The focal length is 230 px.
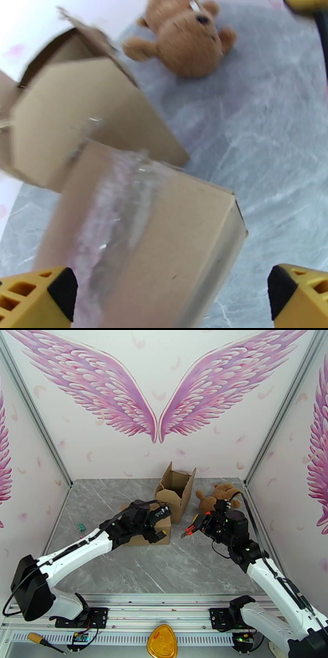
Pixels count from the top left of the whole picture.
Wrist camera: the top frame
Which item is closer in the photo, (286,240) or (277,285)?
(277,285)

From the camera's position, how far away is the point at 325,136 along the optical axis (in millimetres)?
258

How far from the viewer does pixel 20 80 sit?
0.906 ft

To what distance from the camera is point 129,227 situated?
0.460ft

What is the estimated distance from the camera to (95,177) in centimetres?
16.5

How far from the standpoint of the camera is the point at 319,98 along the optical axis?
0.923 feet

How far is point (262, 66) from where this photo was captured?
34.1 cm

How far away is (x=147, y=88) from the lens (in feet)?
1.368

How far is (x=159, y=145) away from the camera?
26.0cm

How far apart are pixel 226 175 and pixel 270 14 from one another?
0.410m

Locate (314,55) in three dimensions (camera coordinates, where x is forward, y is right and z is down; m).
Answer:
(0.310, 0.276, -0.204)

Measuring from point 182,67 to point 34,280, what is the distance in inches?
13.49

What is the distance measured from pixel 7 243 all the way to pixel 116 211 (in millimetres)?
479

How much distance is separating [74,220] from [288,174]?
25.5cm

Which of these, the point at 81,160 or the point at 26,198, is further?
the point at 26,198

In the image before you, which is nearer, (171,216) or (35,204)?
(171,216)

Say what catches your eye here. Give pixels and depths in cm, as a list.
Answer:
- carton (152,232): 13.4 cm

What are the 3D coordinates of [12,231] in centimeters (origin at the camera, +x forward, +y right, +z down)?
(43.0, -36.7, 15.8)
